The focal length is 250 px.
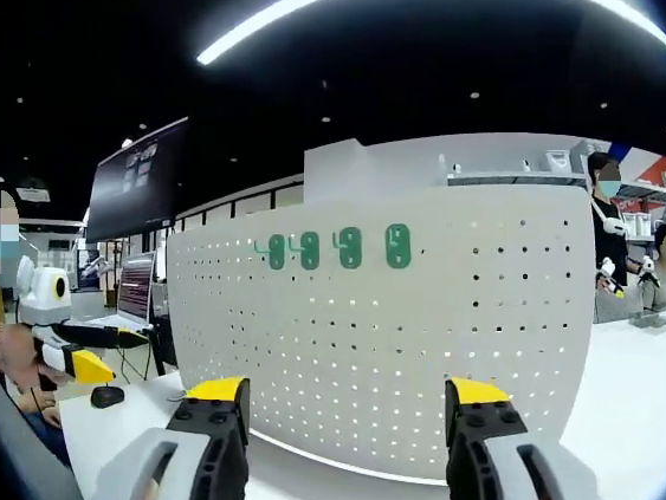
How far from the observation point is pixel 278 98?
7.619 ft

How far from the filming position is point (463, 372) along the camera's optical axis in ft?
0.682

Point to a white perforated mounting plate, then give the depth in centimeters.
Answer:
[424,341], 23.0 centimeters

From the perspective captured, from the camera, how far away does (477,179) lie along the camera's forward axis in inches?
75.65

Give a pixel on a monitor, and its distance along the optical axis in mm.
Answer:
(140, 187), 619 mm

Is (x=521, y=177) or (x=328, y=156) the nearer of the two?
(x=521, y=177)

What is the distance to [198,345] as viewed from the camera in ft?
1.348

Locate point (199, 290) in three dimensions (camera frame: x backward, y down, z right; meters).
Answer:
(-0.404, 0.070, -0.243)

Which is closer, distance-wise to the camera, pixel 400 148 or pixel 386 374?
pixel 386 374

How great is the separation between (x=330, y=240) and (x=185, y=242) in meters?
0.328

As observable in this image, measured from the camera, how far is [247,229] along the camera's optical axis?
1.135ft

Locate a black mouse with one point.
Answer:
(107, 396)

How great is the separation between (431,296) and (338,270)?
0.104 meters

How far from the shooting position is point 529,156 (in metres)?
2.018

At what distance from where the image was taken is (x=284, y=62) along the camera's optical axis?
6.010ft

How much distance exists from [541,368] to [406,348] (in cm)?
15.4

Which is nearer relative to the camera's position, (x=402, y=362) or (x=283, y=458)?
(x=402, y=362)

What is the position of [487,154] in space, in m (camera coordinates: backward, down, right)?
(-2.262, -1.101, 1.707)

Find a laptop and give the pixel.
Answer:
[140, 299]

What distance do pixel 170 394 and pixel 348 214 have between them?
1.900ft

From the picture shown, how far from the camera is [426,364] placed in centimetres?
22.7
